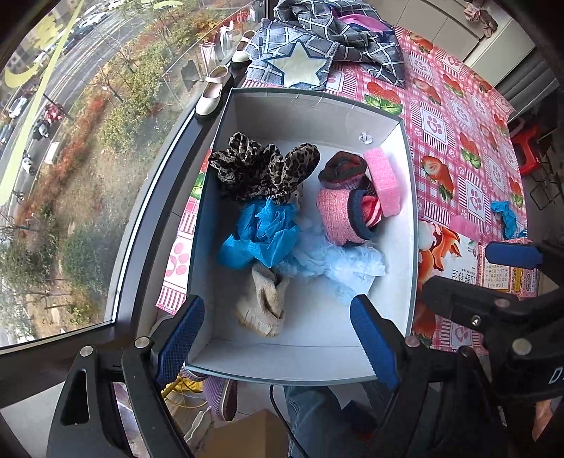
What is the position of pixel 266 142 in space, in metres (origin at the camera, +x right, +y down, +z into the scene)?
(-0.014, -0.137, 0.282)

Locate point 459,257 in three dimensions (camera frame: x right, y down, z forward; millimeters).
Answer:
(239, 23, 208)

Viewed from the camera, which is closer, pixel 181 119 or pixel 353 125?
pixel 353 125

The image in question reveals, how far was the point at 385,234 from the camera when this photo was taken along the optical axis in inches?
9.41

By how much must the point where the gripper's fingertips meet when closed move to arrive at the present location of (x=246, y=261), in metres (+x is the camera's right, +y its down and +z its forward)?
(-0.029, -0.014, 0.075)

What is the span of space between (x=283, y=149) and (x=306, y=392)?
513mm

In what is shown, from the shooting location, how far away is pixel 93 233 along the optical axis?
0.761 meters

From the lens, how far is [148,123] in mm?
794

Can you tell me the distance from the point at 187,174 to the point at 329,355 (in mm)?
704

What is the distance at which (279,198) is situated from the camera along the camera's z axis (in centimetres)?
20.7

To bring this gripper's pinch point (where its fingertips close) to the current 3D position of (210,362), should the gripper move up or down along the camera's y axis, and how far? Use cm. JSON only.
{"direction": "down", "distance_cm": 8.3}

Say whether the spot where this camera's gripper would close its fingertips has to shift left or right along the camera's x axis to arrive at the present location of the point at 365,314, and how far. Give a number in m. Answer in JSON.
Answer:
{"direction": "right", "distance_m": 0.042}

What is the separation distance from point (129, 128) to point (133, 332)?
0.932m

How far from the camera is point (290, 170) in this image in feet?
0.614

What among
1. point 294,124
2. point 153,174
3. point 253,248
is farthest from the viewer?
point 153,174

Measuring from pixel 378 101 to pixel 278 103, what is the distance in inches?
8.97

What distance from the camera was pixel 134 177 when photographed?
76.0cm

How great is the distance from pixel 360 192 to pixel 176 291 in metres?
0.250

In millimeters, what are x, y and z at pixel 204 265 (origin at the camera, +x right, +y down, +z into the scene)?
(-69, 24, 197)

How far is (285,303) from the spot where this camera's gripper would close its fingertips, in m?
0.130

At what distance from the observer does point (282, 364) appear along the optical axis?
7.58 inches

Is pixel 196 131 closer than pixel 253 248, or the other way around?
pixel 253 248

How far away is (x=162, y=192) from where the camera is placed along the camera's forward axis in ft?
2.123

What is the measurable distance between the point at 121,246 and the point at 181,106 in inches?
26.44

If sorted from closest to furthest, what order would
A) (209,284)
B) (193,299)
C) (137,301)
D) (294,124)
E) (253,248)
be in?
(193,299)
(253,248)
(209,284)
(294,124)
(137,301)

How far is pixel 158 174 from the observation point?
65.8 cm

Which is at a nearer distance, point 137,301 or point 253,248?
point 253,248
